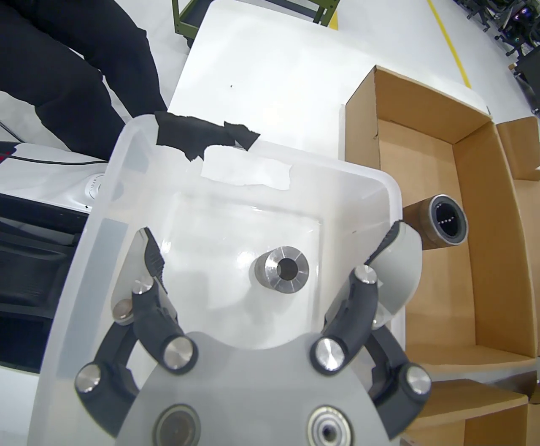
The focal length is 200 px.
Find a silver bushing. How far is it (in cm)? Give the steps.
Location: (282, 274)
Edges: (281, 246), (281, 292)
Size in pixels = 292 - 246 = 46 px
True size ~ 3.7 cm
Depth = focal length * true size / size in pixels = 200 * 3.7 / 46 = 16.1 cm
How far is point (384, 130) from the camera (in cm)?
29.4
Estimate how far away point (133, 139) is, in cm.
12.6
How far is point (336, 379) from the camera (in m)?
0.052
